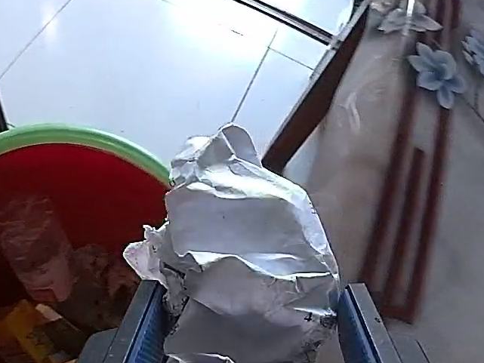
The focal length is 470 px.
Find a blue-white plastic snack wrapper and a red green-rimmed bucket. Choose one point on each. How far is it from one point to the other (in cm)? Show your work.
Blue-white plastic snack wrapper: at (240, 254), depth ≈ 11.5 cm
Red green-rimmed bucket: at (106, 189), depth ≈ 35.0 cm
Difference in the image plane ≈ 10.8 cm
Depth difference = 35.0 - 11.5 = 23.5 cm
Total distance = sqrt(difference in the image plane^2 + depth difference^2) = sqrt(10.8^2 + 23.5^2) = 25.9 cm
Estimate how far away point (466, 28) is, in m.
0.408
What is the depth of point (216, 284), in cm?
10.9
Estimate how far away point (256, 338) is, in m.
0.112
